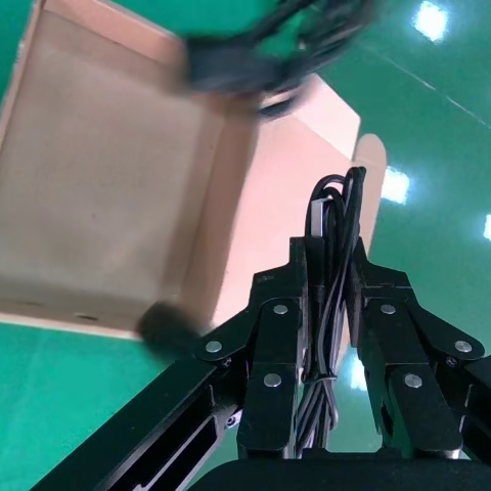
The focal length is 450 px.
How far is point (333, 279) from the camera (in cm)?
14.6
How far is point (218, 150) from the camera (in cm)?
41.4
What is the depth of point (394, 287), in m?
0.124
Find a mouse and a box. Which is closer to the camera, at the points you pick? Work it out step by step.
Mouse: pixel (165, 325), depth ~ 39.6 cm
Box: pixel (99, 174), depth ~ 35.8 cm
Comparison: 35.8 < 39.6
Closer: box
